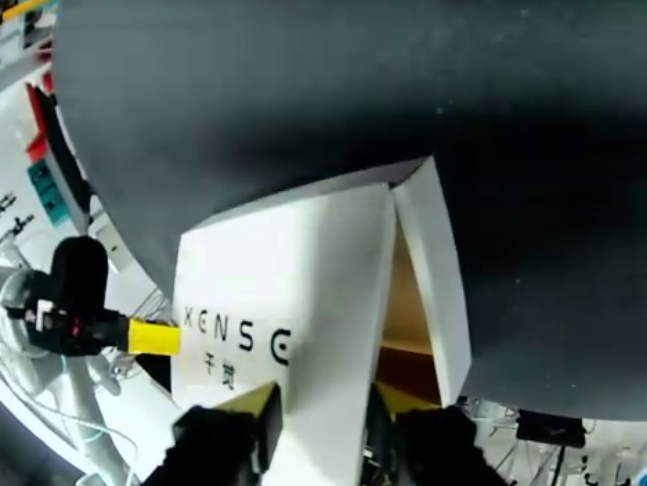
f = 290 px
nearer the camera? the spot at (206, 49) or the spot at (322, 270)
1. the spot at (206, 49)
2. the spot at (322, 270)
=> 2
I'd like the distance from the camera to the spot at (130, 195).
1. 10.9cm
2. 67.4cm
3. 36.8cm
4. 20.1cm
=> 3
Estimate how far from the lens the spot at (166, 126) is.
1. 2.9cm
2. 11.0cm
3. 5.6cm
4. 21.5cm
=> 4
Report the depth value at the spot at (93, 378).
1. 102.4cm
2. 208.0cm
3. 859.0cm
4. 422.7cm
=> 1
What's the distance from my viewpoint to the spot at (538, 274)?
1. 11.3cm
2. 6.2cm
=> 1
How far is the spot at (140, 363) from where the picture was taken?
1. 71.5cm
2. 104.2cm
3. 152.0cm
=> 3
